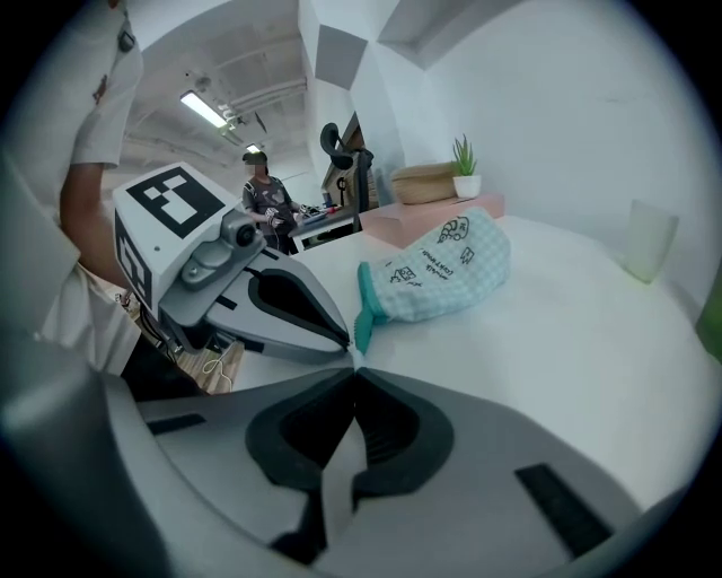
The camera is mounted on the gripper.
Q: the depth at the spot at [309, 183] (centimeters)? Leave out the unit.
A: 444.7
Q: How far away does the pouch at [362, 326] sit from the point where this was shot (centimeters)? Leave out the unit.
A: 14.6
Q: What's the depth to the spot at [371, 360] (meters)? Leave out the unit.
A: 0.131
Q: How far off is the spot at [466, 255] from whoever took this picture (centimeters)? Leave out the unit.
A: 16.1
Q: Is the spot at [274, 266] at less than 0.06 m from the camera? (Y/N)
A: N
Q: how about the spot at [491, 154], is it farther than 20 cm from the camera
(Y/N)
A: Y
